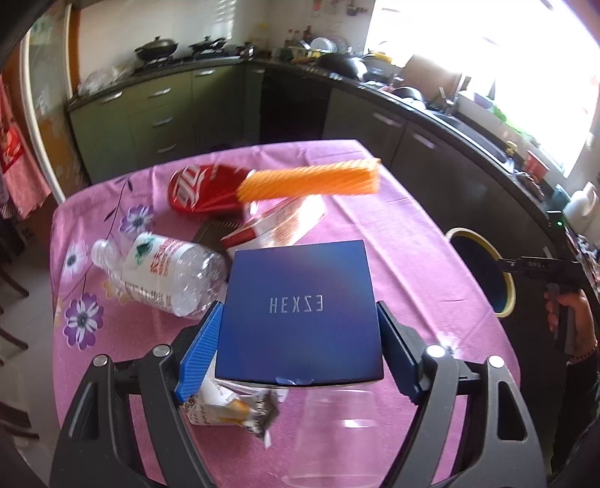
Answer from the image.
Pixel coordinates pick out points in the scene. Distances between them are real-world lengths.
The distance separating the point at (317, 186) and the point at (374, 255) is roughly 13.4 centimetres.
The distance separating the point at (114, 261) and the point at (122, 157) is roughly 153.8 centimetres.
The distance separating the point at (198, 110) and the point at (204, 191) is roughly 151.6 centimetres.
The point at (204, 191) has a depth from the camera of 26.1 centimetres.
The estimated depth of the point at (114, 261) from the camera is 20.5 centimetres.
